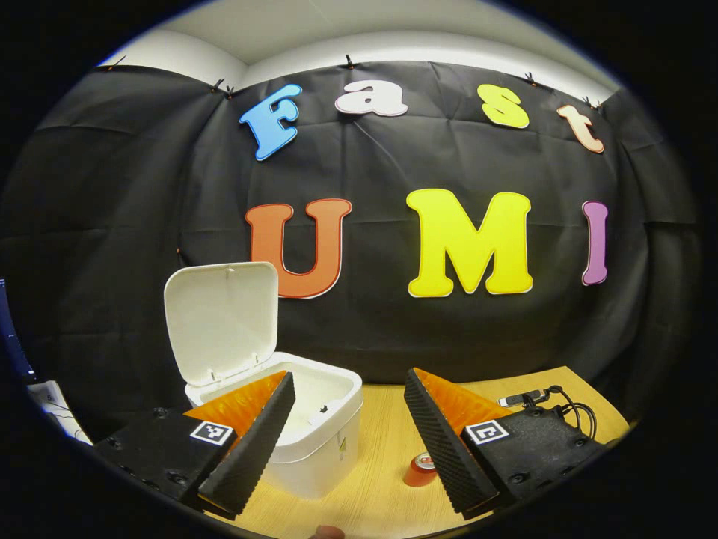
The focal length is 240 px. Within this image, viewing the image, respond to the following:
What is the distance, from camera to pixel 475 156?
530mm

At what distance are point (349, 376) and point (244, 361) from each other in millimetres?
158

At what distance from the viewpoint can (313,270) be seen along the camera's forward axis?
591 millimetres

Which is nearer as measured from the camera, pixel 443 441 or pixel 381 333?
pixel 443 441

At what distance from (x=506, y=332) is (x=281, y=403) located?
0.61m

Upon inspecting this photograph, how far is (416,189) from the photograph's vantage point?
0.55m

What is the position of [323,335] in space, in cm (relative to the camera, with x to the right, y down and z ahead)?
(-9.1, 19.1, 59.0)

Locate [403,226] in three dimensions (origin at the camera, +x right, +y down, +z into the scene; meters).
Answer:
(0.107, -0.117, 0.558)

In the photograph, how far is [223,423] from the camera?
2.72 inches

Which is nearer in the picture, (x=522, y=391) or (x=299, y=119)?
(x=522, y=391)

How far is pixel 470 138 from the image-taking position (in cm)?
53.3

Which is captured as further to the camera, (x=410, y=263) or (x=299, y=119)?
(x=299, y=119)

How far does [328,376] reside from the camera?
12.43 inches

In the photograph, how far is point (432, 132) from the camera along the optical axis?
1.809 ft

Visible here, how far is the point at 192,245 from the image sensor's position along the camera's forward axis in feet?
2.02

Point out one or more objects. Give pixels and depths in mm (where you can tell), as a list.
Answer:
- white desktop bin (319,442): 199 mm
- red pop can (418,471)

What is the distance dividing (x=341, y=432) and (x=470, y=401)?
0.23m

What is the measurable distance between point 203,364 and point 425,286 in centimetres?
48.2
